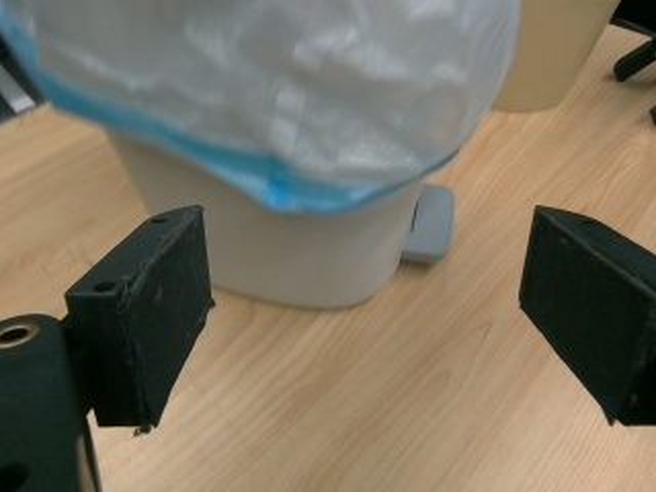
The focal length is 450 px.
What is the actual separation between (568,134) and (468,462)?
1.080 feet

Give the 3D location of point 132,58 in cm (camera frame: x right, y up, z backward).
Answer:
(-7.0, 6.8, -16.1)

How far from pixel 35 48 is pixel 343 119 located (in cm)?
12.0

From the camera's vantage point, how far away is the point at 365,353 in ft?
0.96

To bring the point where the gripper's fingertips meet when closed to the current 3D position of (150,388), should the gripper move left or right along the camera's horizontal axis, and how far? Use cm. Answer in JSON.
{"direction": "left", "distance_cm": 3.7}

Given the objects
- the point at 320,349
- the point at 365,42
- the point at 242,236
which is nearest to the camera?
the point at 365,42

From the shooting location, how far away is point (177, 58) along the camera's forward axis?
156mm

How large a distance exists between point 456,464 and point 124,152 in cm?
25.5

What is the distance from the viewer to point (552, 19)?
1.220 feet

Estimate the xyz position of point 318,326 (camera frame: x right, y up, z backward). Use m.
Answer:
(-0.006, -0.055, -0.305)

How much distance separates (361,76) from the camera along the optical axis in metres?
0.15

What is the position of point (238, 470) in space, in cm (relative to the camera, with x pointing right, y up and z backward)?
(-5.0, -12.7, -25.2)

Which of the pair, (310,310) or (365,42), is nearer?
(365,42)

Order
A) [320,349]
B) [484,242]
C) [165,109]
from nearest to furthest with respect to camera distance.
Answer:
[165,109]
[320,349]
[484,242]

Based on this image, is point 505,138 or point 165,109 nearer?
point 165,109

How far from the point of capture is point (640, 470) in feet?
0.80

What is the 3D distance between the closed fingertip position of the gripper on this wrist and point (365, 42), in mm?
67

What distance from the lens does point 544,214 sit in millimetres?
95

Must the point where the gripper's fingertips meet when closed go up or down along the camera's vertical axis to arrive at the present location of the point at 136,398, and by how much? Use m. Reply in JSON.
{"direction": "down", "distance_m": 0.030}

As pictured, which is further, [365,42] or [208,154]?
[208,154]

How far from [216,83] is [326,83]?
0.130 feet

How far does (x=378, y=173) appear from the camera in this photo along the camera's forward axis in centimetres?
17.4

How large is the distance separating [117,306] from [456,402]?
248 millimetres

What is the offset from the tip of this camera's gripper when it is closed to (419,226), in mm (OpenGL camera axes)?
(59, 9, -210)

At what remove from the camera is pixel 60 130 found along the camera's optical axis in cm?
44.1

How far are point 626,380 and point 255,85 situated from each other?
0.443 feet

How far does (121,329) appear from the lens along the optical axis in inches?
2.74
